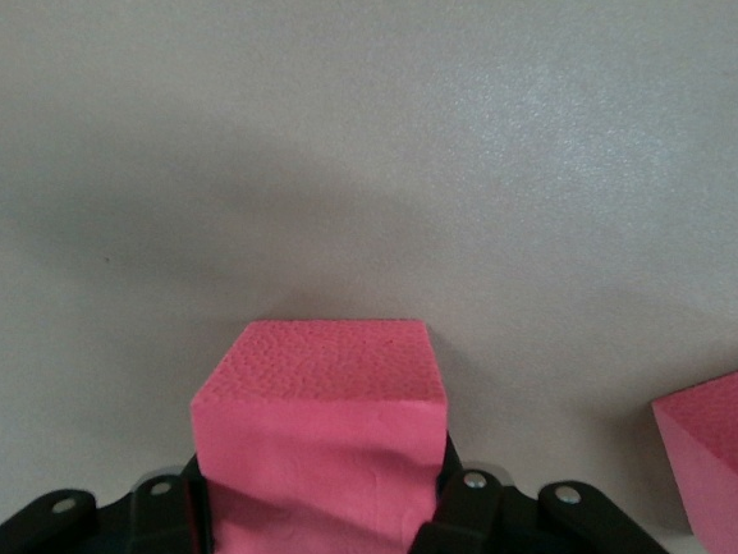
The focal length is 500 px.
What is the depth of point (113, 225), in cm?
16.4
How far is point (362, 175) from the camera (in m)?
0.160
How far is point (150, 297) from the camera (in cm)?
16.8
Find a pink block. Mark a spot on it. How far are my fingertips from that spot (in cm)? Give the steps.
Where the fingertips would meet: at (331, 435), depth: about 16.4 cm
Pink block: at (319, 416), depth: about 11.6 cm
Ahead = object depth - fingertip depth = 11.6 - 16.4 = -4.8 cm
Right of the fingertips: about 0.0 cm
Down from the fingertips: about -2.2 cm
Total distance = sqrt(ahead^2 + right^2 + down^2) = sqrt((-4.8)^2 + 0.0^2 + (-2.2)^2) = 5.3 cm
